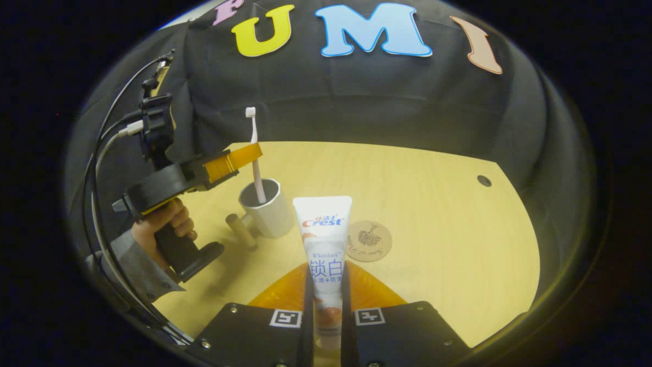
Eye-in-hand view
the bare wooden desktop at (440, 209) depth beyond the soft toothpaste at (324, 236) ... 21.6 cm
nearer of the surface at (415, 218) and the cup at (266, 209) ... the cup at (266, 209)
the surface at (351, 269) or the surface at (281, 221) in front ... the surface at (351, 269)
depth reading for the surface at (403, 75) ... 41.8 cm
the surface at (205, 149) vs the surface at (338, 204) closest ... the surface at (338, 204)
the surface at (205, 132) depth estimate ... 73.0 cm
